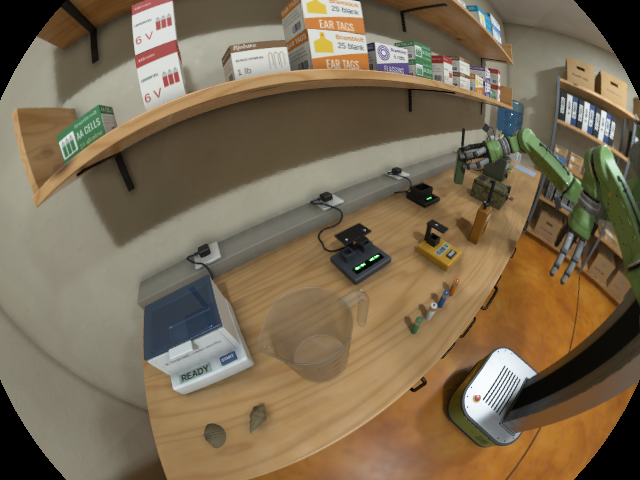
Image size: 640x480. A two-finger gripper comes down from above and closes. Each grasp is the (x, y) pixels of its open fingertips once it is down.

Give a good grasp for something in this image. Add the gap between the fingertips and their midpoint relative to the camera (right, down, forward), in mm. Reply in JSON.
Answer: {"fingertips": [[250, 409], [267, 428]], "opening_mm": 48, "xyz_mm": [-104, 303, 255]}

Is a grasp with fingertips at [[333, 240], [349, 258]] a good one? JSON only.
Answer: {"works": true}

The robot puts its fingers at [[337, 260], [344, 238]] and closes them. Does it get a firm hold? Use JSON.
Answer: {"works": false, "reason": "slips"}

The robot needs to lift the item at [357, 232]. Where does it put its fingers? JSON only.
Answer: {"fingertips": [[340, 252], [370, 238]]}

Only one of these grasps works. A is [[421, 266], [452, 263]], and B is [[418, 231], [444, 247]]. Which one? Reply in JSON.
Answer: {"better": "B", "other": "finger_hits_object"}

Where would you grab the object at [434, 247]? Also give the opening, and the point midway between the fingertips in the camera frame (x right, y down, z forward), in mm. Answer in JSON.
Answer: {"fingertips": [[418, 235], [449, 234]], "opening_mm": 89, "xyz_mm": [295, -12, 488]}

